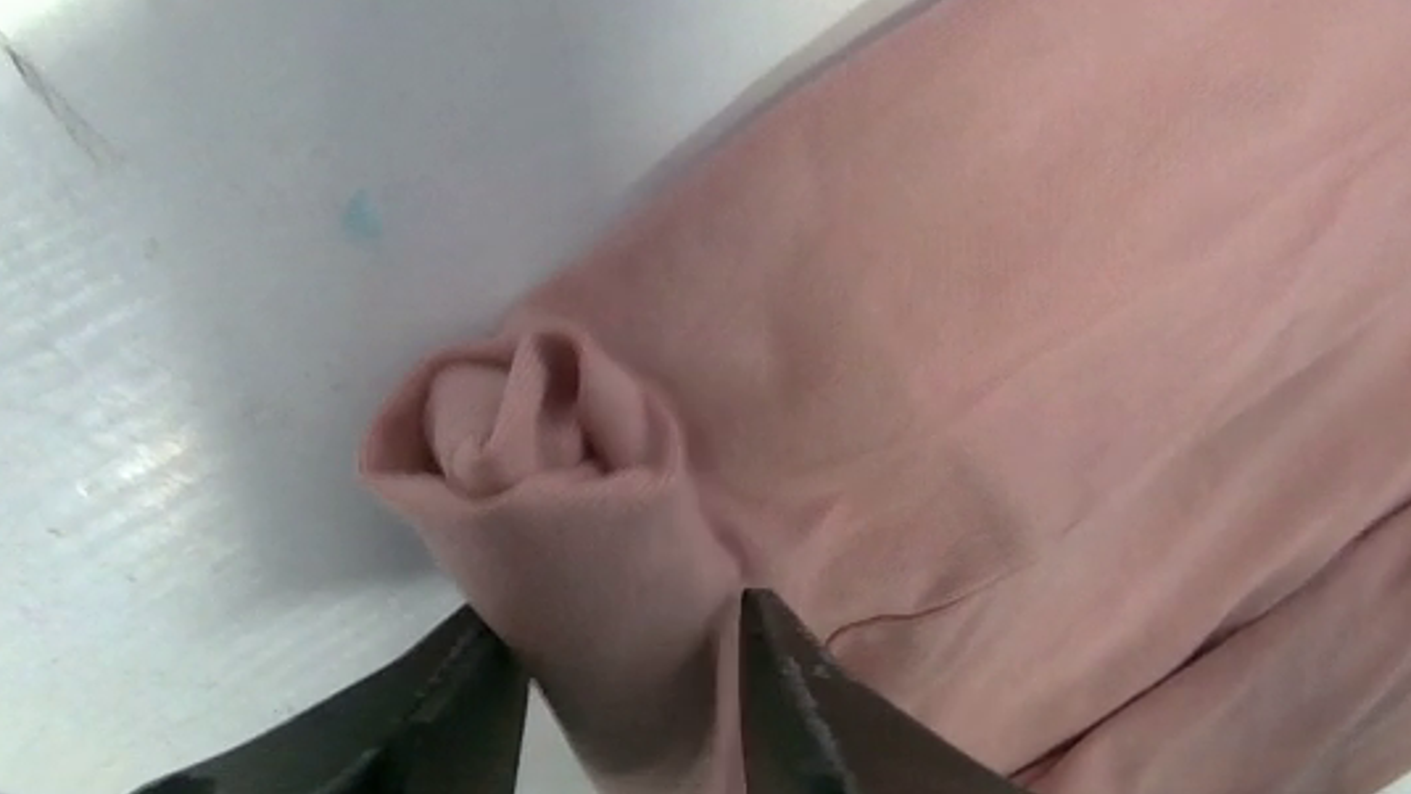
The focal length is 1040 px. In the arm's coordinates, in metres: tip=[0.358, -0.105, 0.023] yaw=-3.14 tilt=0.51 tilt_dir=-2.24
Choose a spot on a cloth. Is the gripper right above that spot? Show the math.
Cloth: at (1074, 346)
Where the gripper would land: (633, 606)
Gap right in the image ≈ 0.076 m
Gap up in the image ≈ 0.029 m
Image right, in the arm's axes = (cos(yaw), sin(yaw)) = (cos(-3.14), sin(-3.14)) = (-1.000, -0.002)
Image up, in the arm's axes = (-sin(yaw), cos(yaw)) = (0.002, -1.000)
Move = gap right * image right + gap up * image up = 0.076 * (-1.000, -0.002) + 0.029 * (0.002, -1.000) = (-0.076, -0.029) m
Goal = tip + move = (0.358, -0.105) + (-0.076, -0.029) = (0.282, -0.134) m
Length of the move = sqrt((-0.076)^2 + (-0.029)^2) = 0.081 m
Lined up (within 0.02 m)? 0.081 >= 0.02, so no
